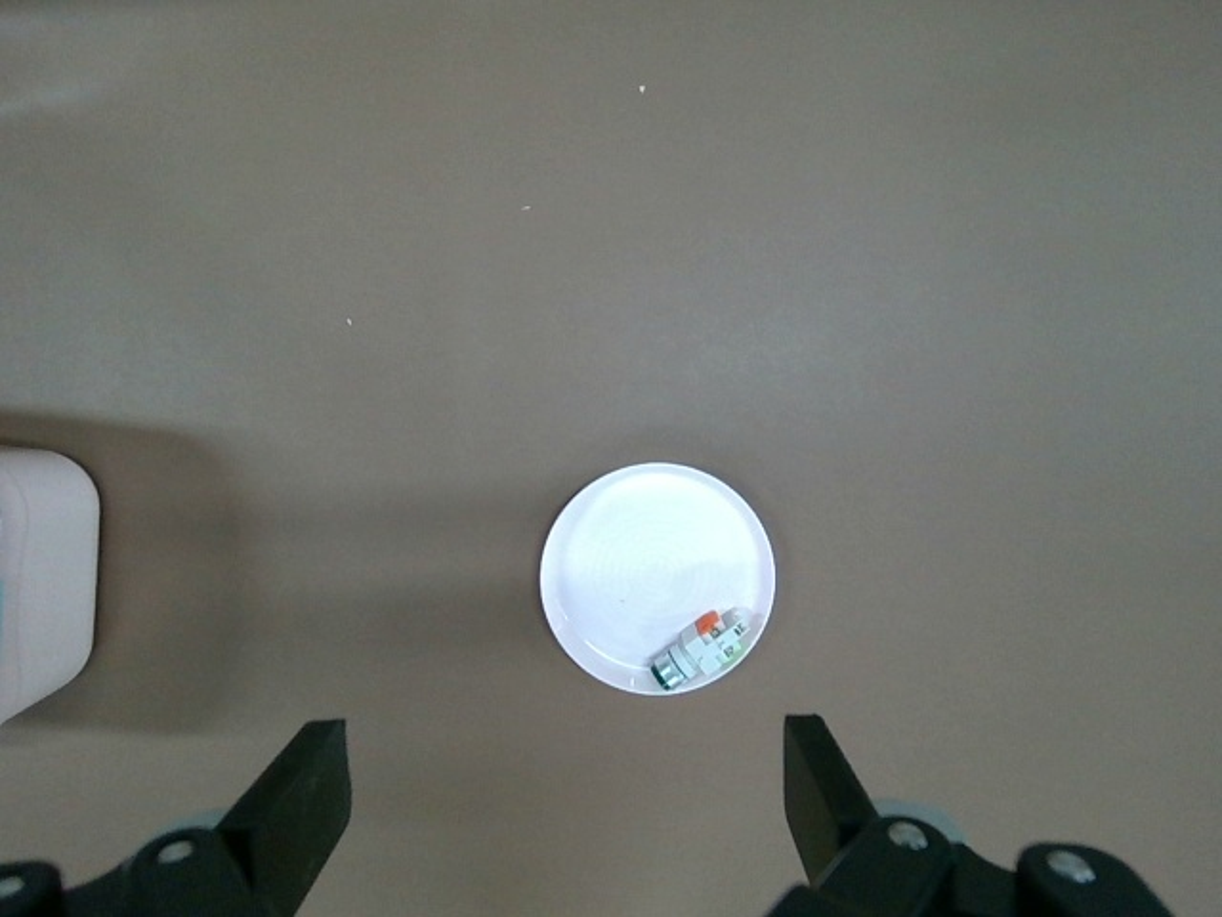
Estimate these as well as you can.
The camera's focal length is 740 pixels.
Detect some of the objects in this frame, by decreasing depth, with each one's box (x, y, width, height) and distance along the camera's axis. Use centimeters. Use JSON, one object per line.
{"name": "white round plate", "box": [540, 462, 235, 233], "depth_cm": 59.2}
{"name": "white plastic container", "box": [0, 447, 99, 277], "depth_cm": 52.5}

